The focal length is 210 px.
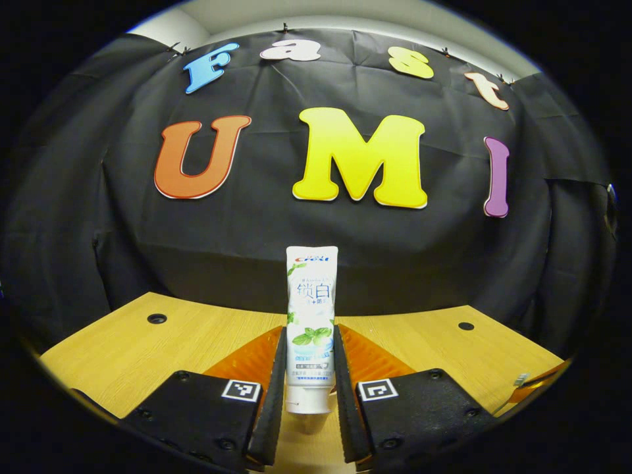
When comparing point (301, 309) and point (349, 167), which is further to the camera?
point (349, 167)

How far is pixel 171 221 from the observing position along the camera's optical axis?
1.504ft

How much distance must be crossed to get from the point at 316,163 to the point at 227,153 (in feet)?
0.758

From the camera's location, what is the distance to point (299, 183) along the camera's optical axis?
0.480m

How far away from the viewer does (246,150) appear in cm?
47.3

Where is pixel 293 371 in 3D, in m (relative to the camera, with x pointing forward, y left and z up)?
(0.098, 0.013, -0.088)

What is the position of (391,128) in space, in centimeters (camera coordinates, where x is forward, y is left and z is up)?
(46.3, -19.9, 32.8)

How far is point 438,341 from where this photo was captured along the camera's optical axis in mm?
368

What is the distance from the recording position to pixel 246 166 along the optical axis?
0.475 meters

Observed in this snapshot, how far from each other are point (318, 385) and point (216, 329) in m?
0.387

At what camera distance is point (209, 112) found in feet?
1.488

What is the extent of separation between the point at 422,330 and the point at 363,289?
7.82 inches

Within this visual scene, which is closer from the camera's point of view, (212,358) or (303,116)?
(212,358)

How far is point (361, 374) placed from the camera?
0.075 meters

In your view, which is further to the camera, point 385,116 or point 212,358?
point 385,116

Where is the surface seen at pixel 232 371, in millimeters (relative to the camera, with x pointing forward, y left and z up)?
(75, 39, -72)

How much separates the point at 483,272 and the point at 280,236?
2.123 feet

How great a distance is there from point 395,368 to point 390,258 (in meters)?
0.453

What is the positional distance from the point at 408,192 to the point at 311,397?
0.514 meters

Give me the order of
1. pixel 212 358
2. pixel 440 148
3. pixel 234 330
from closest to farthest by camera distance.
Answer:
pixel 212 358 → pixel 234 330 → pixel 440 148

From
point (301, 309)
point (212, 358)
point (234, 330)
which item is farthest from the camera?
point (234, 330)

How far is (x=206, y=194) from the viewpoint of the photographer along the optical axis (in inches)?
18.43

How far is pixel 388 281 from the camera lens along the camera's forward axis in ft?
1.688
